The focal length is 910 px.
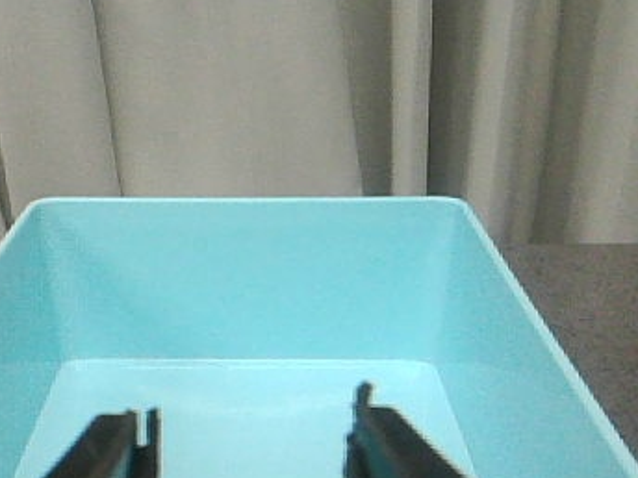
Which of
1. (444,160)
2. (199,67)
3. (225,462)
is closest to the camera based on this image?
(225,462)

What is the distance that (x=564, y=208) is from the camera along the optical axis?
74.9 cm

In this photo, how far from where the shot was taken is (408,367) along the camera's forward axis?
528mm

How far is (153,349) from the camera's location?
0.524 metres

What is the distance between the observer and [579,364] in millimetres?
544

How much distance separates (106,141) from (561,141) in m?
0.352

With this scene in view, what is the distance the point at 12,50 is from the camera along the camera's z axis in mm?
622

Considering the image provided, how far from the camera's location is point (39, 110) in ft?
2.105

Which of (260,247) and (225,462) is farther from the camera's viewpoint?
(260,247)

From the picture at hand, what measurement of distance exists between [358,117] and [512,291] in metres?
0.320

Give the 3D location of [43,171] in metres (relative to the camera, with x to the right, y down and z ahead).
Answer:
(-0.205, -0.051, 0.663)

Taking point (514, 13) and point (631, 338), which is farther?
point (514, 13)

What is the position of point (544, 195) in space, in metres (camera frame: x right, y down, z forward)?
(0.180, -0.035, 0.753)

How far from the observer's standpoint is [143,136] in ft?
2.244

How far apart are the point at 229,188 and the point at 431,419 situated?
28.6cm

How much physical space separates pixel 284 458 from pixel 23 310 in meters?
0.150

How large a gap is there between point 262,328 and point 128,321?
0.254ft

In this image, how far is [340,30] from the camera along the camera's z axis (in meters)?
0.655

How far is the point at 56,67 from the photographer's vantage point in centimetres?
63.0

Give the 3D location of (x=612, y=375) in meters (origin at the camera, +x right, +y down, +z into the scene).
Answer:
(0.166, 0.077, 0.534)

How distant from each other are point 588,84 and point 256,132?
0.252m

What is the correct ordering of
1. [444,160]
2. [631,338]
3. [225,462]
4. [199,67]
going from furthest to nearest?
[444,160] → [199,67] → [631,338] → [225,462]
